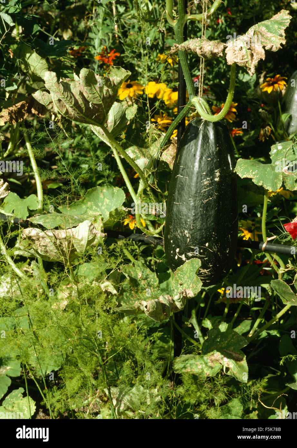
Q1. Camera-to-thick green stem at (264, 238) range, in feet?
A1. 4.4 ft

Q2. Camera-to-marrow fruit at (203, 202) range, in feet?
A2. 4.1 ft

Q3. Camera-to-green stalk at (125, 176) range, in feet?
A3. 4.8 ft

